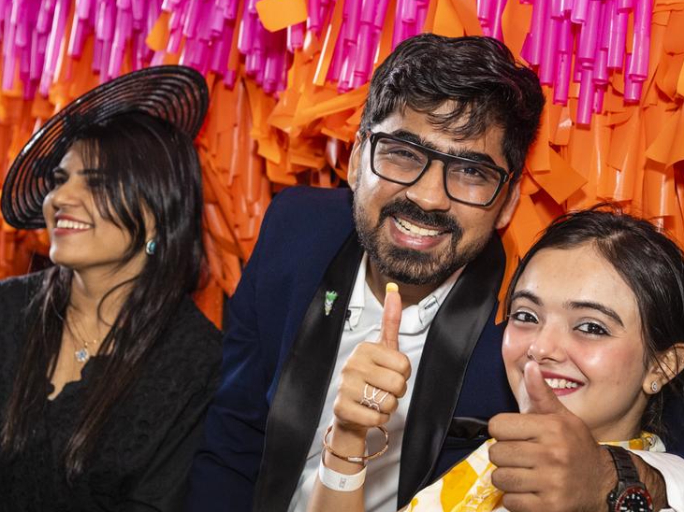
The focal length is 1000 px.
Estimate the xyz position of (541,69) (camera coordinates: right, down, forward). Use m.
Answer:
(0.29, -0.27, 1.44)

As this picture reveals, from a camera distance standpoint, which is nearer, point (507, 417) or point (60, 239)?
point (507, 417)

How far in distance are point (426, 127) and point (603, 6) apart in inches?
11.5

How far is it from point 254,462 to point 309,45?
71 cm

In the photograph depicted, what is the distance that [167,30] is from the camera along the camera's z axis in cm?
187

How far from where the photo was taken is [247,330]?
1.67 meters

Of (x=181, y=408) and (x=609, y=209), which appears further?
(x=181, y=408)

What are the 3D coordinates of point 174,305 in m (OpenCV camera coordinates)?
(-0.31, 0.09, 1.87)

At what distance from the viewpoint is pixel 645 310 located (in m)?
1.17

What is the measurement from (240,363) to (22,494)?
483 mm

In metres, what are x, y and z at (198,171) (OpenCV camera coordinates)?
(-0.27, -0.16, 1.90)

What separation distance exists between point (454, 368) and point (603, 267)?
1.10 ft

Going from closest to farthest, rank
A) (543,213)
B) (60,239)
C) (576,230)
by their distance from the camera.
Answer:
(576,230) → (543,213) → (60,239)

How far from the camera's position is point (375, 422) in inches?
44.7

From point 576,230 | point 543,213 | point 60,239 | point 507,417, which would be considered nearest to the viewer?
point 507,417

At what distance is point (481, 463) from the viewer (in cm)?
129

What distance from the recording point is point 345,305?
1.56 metres

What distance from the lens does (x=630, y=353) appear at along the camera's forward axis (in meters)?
1.16

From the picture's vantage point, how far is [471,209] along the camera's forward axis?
1.43 metres

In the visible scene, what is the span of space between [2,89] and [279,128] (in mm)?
749

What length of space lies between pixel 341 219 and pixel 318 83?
0.23 m

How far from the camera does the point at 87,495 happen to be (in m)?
1.74

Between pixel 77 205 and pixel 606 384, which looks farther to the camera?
pixel 77 205
